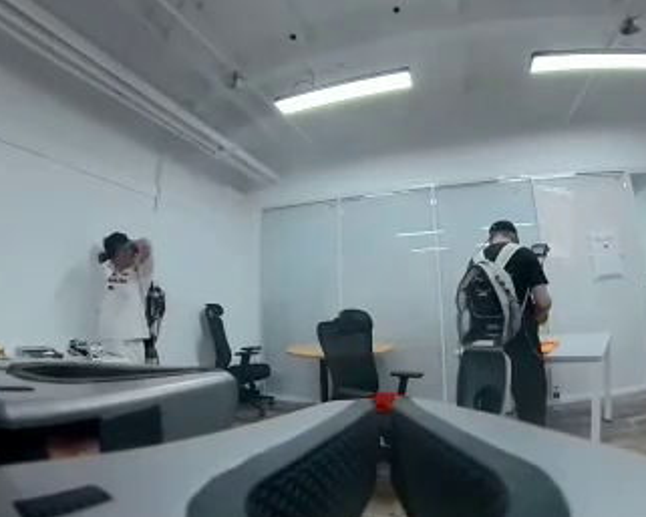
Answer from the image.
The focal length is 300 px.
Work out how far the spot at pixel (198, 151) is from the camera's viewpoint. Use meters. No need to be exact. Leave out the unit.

3.3

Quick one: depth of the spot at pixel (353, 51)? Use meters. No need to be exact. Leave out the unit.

2.5

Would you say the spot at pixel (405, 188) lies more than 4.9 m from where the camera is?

no

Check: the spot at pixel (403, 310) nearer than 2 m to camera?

no

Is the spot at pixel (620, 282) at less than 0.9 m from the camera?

no

